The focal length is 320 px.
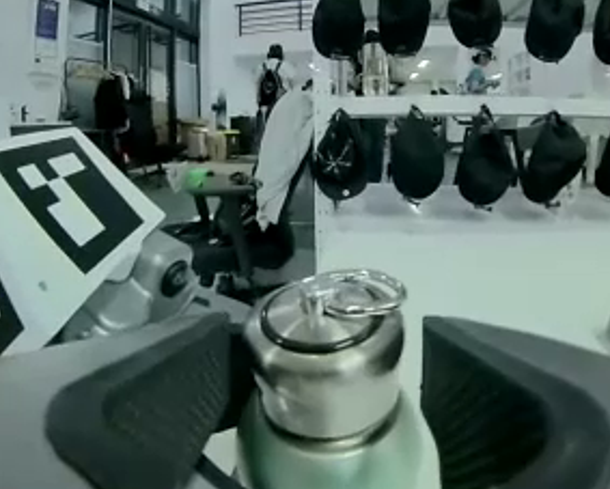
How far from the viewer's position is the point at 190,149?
191.80 inches

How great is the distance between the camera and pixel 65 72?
2.93m

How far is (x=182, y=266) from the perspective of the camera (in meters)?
0.14

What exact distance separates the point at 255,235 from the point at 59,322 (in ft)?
4.58

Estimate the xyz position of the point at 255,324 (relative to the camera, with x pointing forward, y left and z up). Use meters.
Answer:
(0.119, 0.017, -0.029)

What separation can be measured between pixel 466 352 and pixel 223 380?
0.08 meters

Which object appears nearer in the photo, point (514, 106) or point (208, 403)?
point (208, 403)

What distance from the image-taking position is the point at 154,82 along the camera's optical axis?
462.9cm

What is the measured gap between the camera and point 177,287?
0.467 feet

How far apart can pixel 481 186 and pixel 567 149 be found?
0.843ft

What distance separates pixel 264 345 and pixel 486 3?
929 millimetres

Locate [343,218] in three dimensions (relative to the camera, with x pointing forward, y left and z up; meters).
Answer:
(1.006, -0.120, 0.077)

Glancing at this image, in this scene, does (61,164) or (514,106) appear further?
(514,106)

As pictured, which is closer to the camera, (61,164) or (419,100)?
(61,164)

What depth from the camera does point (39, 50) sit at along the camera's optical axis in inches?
97.89

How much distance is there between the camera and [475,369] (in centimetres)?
8.5

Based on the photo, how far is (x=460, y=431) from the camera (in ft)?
0.31

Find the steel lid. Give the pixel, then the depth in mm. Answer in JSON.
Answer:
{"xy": [324, 356], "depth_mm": 108}
